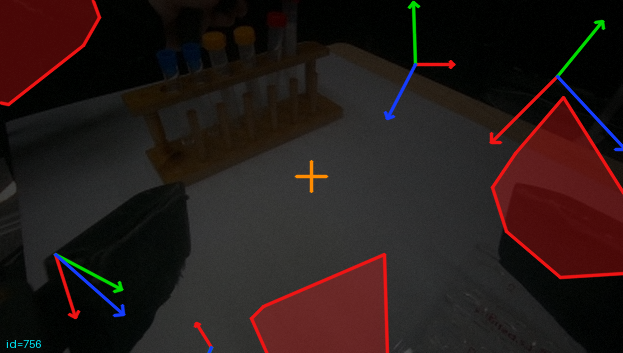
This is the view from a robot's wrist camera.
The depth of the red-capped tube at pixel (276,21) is 34.0 centimeters.
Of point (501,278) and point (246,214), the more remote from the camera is point (246,214).
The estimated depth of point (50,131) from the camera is 41.0 centimeters.
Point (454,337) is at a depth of 22.3 centimeters.
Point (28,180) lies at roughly 34.3 centimeters from the camera.
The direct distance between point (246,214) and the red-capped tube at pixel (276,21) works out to 20.6 centimeters.
